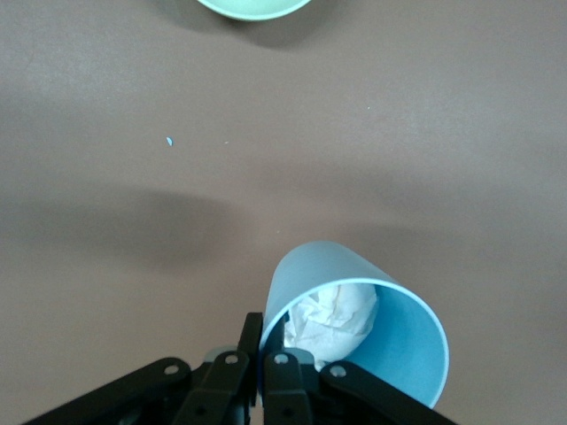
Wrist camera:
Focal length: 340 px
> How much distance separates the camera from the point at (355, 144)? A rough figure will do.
About 0.32m.
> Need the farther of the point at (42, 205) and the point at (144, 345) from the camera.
The point at (144, 345).
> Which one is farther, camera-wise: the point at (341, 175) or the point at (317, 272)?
The point at (341, 175).
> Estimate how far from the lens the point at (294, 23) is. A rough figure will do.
About 0.29m.
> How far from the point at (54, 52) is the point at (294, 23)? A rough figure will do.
About 0.19m.
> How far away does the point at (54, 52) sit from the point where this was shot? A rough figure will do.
About 0.27m.
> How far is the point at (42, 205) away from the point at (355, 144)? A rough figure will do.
About 0.29m.
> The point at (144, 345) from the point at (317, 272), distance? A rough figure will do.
About 0.28m.
